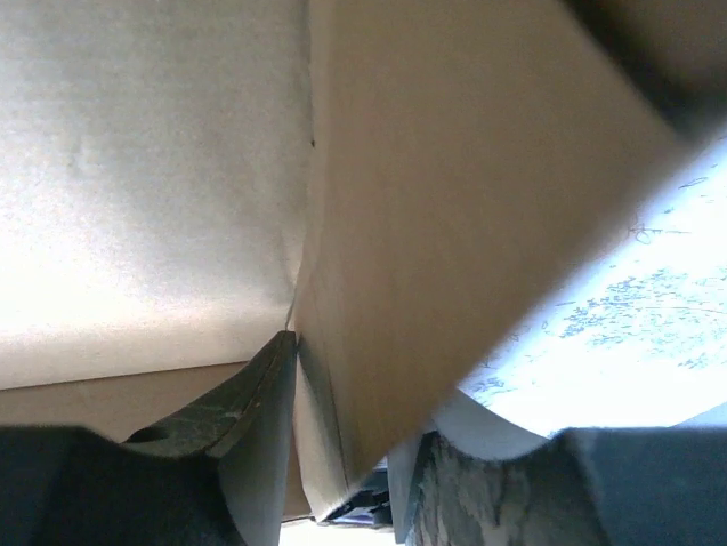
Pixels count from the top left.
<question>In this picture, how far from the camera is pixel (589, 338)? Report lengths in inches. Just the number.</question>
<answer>10.1</answer>
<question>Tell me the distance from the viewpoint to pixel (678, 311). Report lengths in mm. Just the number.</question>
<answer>253</answer>
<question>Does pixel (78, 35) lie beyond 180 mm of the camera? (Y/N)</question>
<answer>N</answer>
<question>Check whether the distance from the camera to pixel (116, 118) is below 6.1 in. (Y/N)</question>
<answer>Y</answer>
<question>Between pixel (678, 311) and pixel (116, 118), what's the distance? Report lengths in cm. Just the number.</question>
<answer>26.4</answer>
